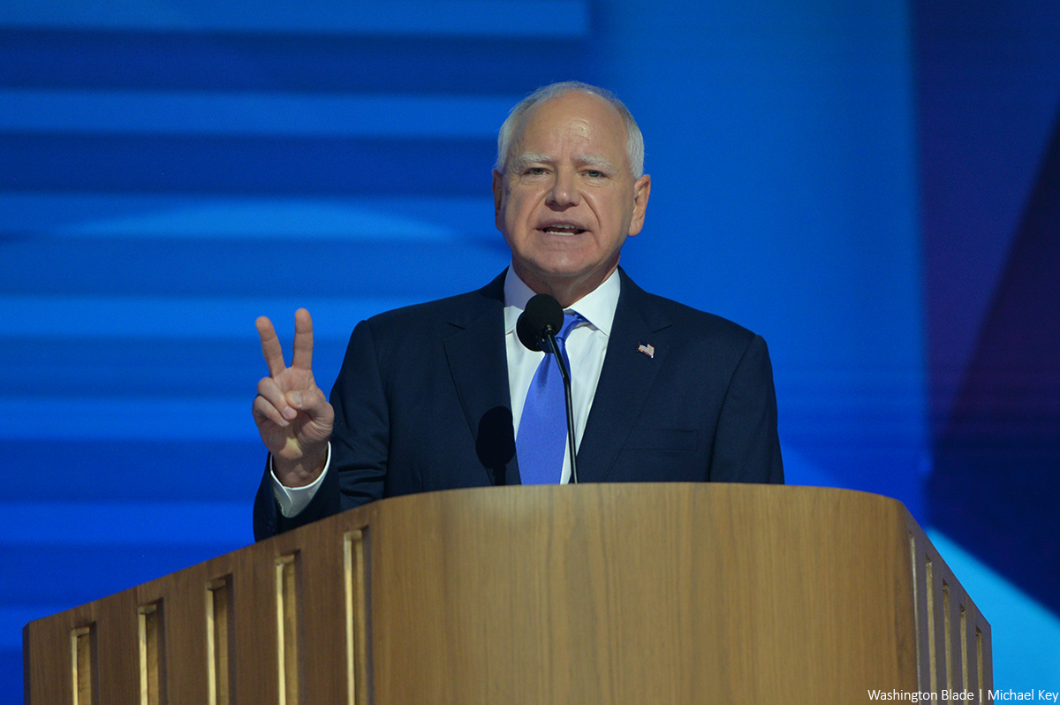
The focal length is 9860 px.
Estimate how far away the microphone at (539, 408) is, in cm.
991.2
